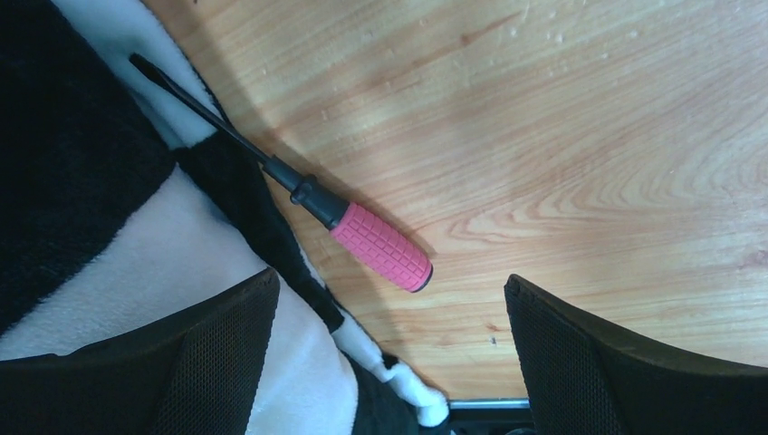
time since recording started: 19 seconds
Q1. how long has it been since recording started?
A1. it's been 19 seconds since recording started.

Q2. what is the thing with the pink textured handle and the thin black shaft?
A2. it's a screwdriver.

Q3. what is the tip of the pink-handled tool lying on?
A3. the black and white fabric

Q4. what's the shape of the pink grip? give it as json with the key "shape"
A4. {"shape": "cylinder"}

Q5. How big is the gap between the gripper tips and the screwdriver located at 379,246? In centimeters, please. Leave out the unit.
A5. 3.8

